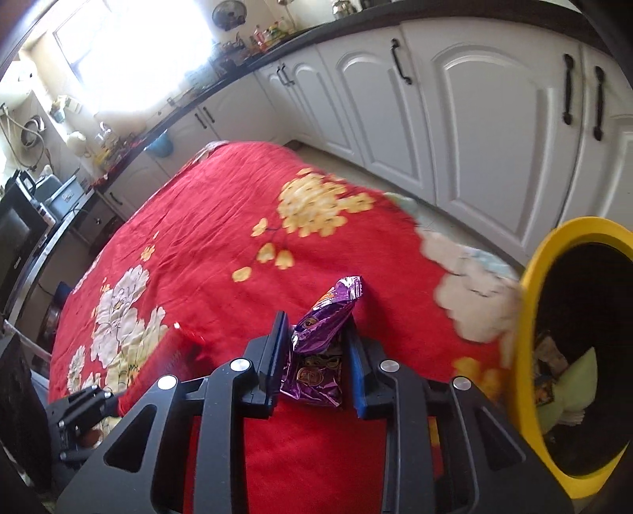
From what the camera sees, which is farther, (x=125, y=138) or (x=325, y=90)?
(x=125, y=138)

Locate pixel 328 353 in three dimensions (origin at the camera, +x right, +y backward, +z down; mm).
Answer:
(6, -111, 45)

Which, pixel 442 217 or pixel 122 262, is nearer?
pixel 122 262

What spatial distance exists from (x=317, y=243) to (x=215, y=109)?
60.28 inches

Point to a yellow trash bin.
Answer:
[528,356]

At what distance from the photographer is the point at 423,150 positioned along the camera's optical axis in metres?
0.61

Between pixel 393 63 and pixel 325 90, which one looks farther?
pixel 325 90

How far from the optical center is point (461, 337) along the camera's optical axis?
0.338 ft

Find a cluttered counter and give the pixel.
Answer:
(117,153)

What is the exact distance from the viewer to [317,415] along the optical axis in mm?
109

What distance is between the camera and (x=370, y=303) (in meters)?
0.13

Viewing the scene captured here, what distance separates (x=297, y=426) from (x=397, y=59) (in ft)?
2.20

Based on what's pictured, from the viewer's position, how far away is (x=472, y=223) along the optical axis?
618 mm

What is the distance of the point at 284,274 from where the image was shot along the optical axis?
0.18m

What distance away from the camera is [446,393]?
0.219ft

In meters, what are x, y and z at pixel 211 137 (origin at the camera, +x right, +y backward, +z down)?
(-0.659, -1.305, -0.783)

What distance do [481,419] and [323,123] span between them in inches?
47.94

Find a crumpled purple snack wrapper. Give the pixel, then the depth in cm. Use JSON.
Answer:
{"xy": [323, 348], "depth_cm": 10.3}

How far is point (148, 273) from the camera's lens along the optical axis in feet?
0.89

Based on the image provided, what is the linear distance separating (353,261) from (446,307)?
6.4 cm
